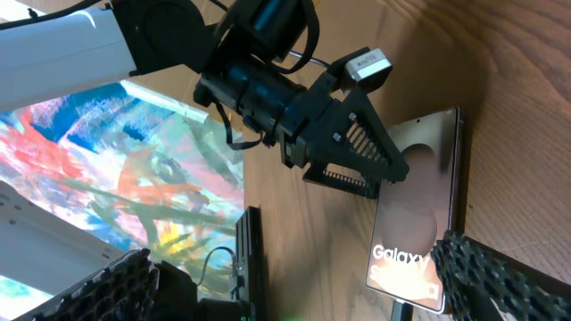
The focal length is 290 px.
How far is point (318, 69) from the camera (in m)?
0.525
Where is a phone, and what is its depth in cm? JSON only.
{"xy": [415, 215], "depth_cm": 24.3}
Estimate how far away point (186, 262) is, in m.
1.316
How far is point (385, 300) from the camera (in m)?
0.247
